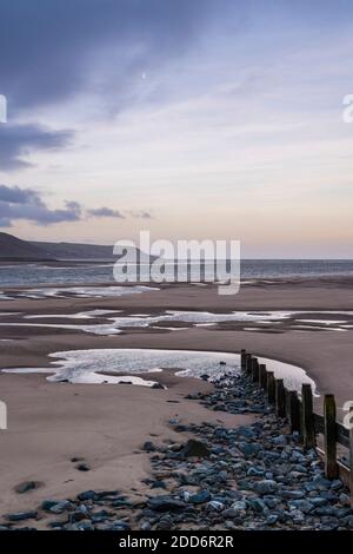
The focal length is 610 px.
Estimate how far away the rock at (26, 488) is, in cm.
934.4
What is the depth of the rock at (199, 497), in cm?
885.9
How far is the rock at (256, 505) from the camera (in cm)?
866.4
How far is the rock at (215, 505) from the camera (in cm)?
860.2
